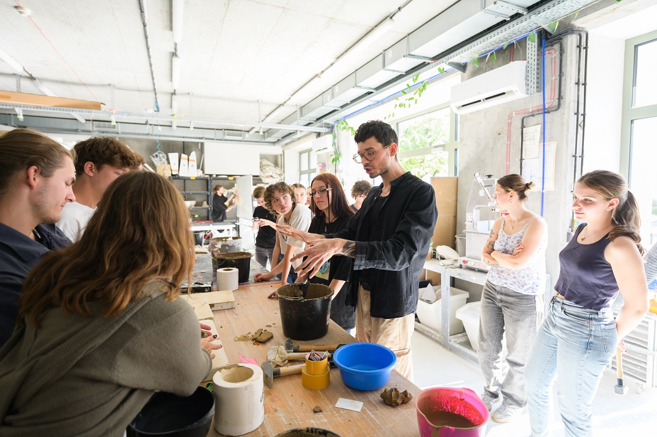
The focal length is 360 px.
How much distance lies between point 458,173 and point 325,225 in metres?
2.12

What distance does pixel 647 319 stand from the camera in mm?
2541

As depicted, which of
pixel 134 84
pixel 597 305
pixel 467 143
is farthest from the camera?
pixel 134 84

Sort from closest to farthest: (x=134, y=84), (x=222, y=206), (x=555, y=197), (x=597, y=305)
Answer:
(x=597, y=305) < (x=555, y=197) < (x=134, y=84) < (x=222, y=206)

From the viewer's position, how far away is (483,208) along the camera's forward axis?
341 centimetres

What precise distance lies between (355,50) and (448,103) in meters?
1.56

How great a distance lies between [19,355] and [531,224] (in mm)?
2567

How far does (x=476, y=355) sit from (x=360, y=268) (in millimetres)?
2399

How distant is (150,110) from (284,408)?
738 cm

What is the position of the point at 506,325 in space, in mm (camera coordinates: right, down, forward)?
(1235, 742, 2480)

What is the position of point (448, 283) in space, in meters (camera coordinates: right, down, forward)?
(1.19, 0.65, 3.55)

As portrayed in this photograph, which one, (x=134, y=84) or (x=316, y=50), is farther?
(x=134, y=84)

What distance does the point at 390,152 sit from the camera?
181 centimetres

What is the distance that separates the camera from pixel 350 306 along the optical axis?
2166 mm

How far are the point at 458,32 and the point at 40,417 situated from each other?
145 inches

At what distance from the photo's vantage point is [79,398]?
701 mm

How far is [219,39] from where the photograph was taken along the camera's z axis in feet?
12.8

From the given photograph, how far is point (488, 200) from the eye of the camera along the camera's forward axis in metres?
3.31

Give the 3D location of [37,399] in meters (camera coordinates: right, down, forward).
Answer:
(-0.57, 0.36, 0.70)

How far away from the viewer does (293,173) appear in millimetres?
10016

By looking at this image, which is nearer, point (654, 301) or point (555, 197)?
point (654, 301)

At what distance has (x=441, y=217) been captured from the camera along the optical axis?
4035 mm

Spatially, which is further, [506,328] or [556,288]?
[506,328]
